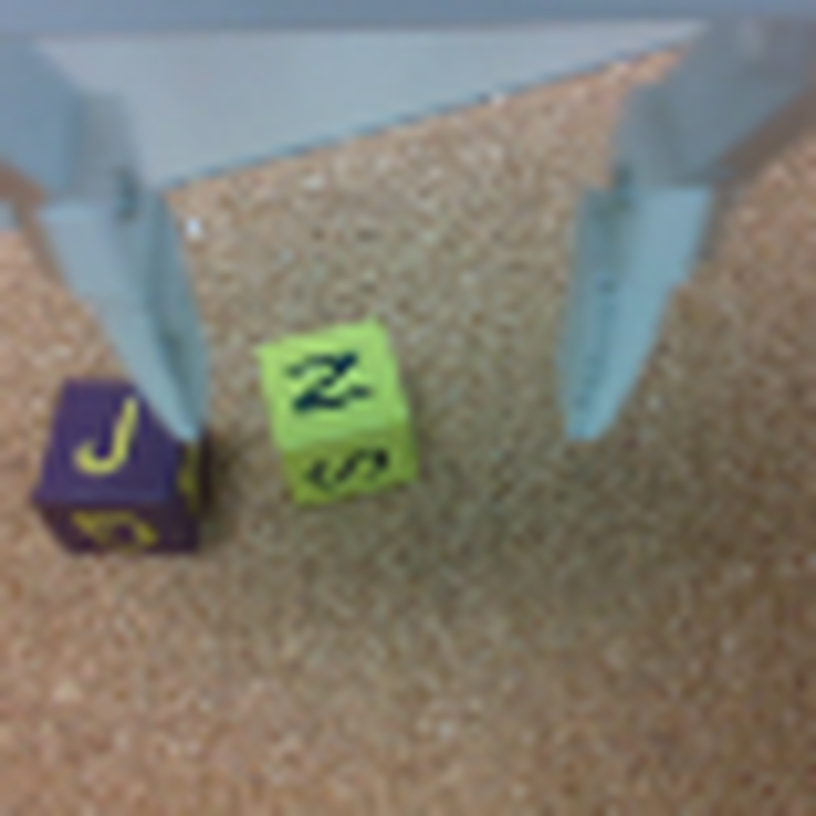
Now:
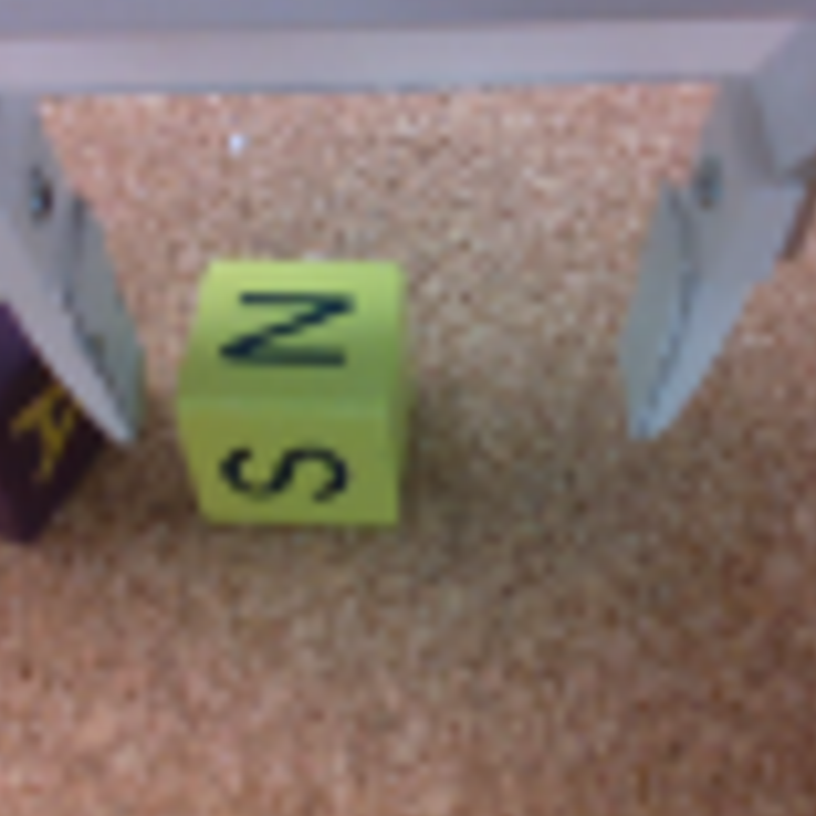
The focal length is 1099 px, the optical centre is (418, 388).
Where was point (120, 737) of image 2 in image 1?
[303, 649]
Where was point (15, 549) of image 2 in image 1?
[186, 558]
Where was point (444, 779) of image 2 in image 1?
[496, 615]
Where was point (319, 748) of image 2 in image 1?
[420, 620]
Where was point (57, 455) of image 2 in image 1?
[197, 494]
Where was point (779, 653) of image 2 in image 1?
[658, 489]
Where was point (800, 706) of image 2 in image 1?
[676, 515]
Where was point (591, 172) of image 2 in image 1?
[455, 186]
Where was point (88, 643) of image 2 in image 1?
[259, 602]
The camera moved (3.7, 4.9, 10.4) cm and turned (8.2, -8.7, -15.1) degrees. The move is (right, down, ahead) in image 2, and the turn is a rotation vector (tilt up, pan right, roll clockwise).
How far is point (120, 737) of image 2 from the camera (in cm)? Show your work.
In image 1: (303, 649)
Lens distortion: small
Without the rotation = (303, 649) rotated by (-8.2, 8.7, 15.1) degrees = (380, 798)
Parallax in x = 380 - 120 = 260 px
Pixels from centre = 380 - 418 = -38 px
Depth = (focal length * move right - pixels from centre * move ahead) / parallax = (1099 * 3.7 - (-38) * 10.4) / 260 = (4066.3 - (-395.2)) / 260 = 4461.5 / 260 = 17.2 cm
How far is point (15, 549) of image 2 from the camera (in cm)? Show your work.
In image 1: (186, 558)
Lens distortion: small
Without the rotation = (186, 558) rotated by (-8.2, 8.7, 15.1) degrees = (293, 670)
Parallax in x = 293 - 15 = 278 px
Pixels from centre = 293 - 418 = -125 px
Depth = (focal length * move right - pixels from centre * move ahead) / parallax = (1099 * 3.7 - (-125) * 10.4) / 278 = (4066.3 - (-1300)) / 278 = 5366.3 / 278 = 19.3 cm
